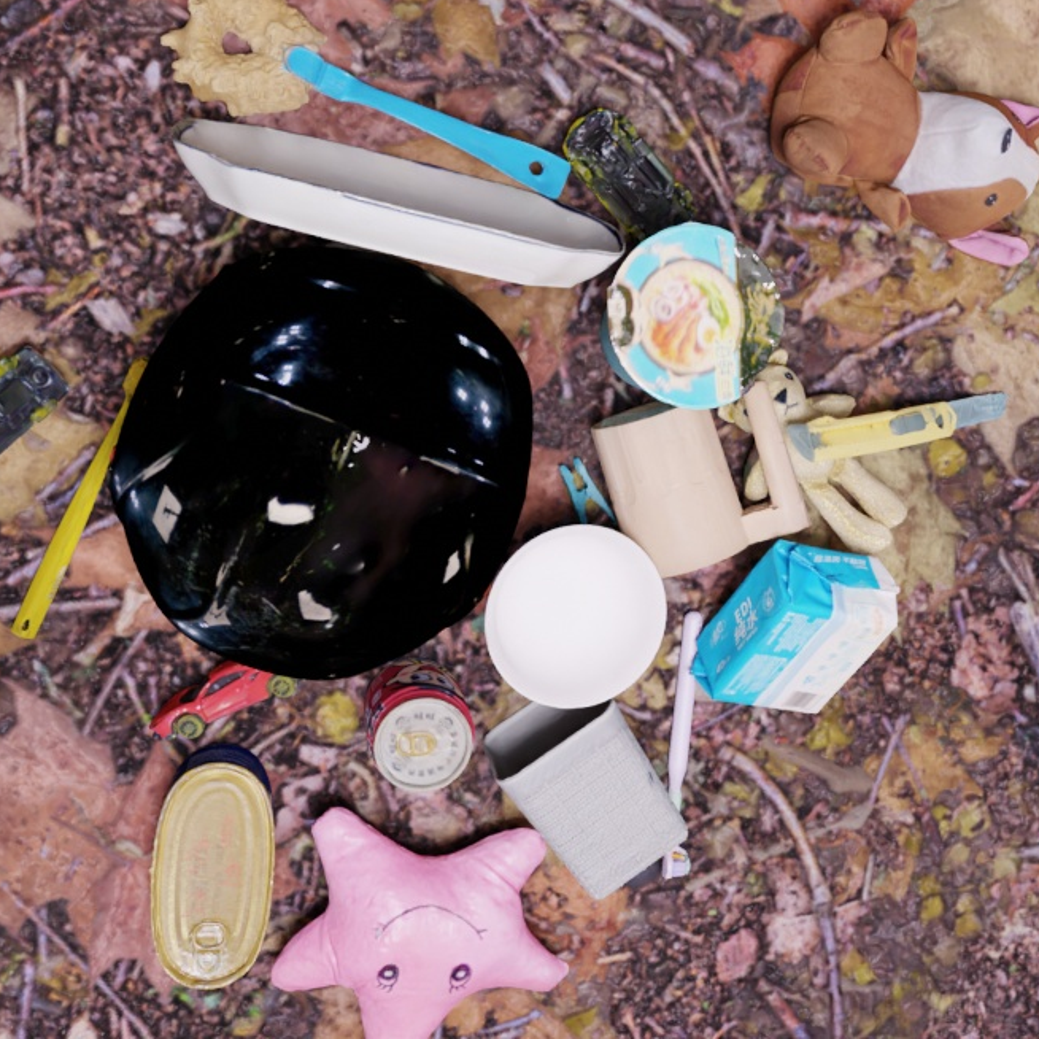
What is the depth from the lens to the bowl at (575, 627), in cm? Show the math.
Edges: (483, 615), (667, 615)
Actual span across the view ~ 11.9 cm
Span in the image = 667 - 483 = 184 px
Focal length ~ 1460 px
Depth = focal length * actual span / span in the image = 1460 * 11.9 / 184 = 94.4 cm
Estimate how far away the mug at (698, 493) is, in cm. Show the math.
Edges: (608, 497), (789, 447)
Actual span across the view ~ 12.4 cm
Span in the image = sqrt((789 - 608)**2 + (497 - 447)**2) = 188 px
Depth = focal length * actual span / span in the image = 1460 * 12.4 / 188 = 96.3 cm
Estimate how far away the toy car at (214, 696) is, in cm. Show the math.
Edges: (151, 731), (270, 672)
Actual span across the view ~ 8.4 cm
Span in the image = sqrt((270 - 151)**2 + (731 - 672)**2) = 133 px
Depth = focal length * actual span / span in the image = 1460 * 8.4 / 133 = 92.2 cm
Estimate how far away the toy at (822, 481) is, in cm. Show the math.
Edges: (727, 405), (900, 525)
Actual span across the view ~ 14.4 cm
Span in the image = sqrt((900 - 727)**2 + (525 - 405)**2) = 211 px
Depth = focal length * actual span / span in the image = 1460 * 14.4 / 211 = 99.6 cm
